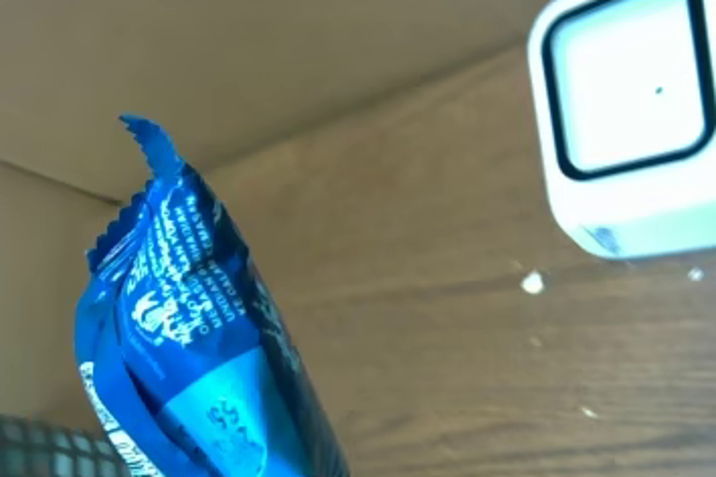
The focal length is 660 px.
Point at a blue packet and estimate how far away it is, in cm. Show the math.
Location: (207, 409)
Edges: (114, 446), (299, 358)
Apparent size = sqrt((299 - 114)^2 + (446 - 358)^2) = 205 px
Actual size ≈ 2.9 cm
Depth = focal length * actual size / apparent size = 660 * 2.9 / 205 = 9.3 cm
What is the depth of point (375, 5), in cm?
43.5
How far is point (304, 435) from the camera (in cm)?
8.7
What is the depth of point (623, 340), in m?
0.35
